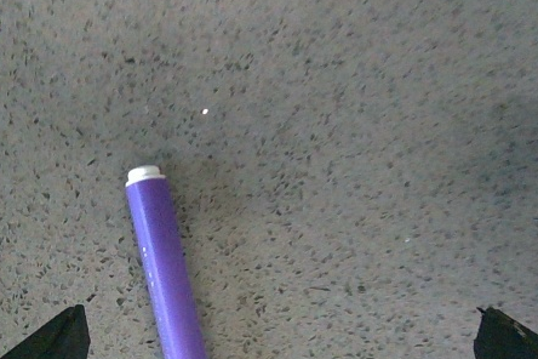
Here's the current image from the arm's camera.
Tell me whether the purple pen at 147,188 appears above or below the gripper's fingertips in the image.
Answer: above
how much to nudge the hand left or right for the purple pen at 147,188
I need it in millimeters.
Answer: 41 mm left
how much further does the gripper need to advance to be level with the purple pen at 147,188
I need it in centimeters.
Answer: approx. 8 cm
